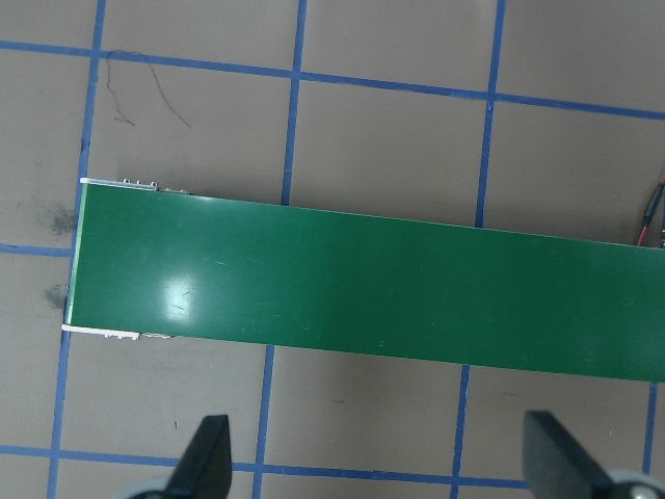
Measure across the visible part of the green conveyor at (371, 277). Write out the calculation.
Physical span ≈ 14.6 cm
Opposite edges: (365, 353), (377, 217)
Span in the image = √((377 - 365)² + (353 - 217)²) = 137 px
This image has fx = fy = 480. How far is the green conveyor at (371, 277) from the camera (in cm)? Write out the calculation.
Depth = focal length · physical span / span in the image = 480 · 14.6 / 137 = 51.2 cm
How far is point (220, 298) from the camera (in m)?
0.509
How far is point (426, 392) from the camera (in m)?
0.590
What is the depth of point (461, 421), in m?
0.592
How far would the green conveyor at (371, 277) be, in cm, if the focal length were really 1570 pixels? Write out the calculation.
Depth = focal length · physical span / span in the image = 1570 · 14.6 / 137 = 167.3 cm
